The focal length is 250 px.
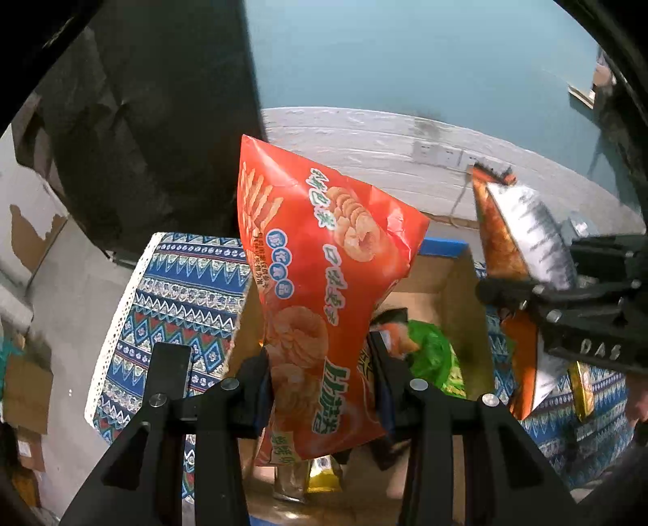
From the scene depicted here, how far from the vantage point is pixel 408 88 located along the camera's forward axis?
0.542 m

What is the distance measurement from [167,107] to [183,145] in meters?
0.100

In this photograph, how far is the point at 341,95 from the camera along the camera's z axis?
24.00 inches

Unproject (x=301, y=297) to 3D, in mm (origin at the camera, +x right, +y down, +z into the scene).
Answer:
(-7, 8, 83)

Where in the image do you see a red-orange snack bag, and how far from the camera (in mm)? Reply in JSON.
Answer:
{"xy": [324, 283], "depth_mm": 81}

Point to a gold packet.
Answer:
[581,389]

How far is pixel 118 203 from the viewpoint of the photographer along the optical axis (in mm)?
389

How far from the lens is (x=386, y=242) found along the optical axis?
0.087m

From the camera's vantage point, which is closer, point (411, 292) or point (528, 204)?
point (528, 204)

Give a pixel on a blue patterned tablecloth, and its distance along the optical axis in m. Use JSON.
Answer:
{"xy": [178, 291], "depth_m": 0.356}

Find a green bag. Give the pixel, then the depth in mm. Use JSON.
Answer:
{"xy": [429, 348], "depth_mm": 217}

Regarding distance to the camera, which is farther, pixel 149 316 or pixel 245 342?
pixel 149 316

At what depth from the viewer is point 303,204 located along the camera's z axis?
0.077 meters

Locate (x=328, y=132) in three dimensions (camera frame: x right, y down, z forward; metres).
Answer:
(0.019, -0.460, 0.724)

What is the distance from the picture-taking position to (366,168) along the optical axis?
814mm

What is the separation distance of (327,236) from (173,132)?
0.494 m

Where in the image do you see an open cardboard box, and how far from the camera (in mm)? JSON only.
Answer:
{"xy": [458, 283], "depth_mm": 266}

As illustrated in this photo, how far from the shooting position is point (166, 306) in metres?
0.347

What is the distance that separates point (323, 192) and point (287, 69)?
754 mm

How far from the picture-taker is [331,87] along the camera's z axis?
0.592m

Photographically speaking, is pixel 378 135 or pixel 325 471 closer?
pixel 325 471

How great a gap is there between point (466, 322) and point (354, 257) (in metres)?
0.220
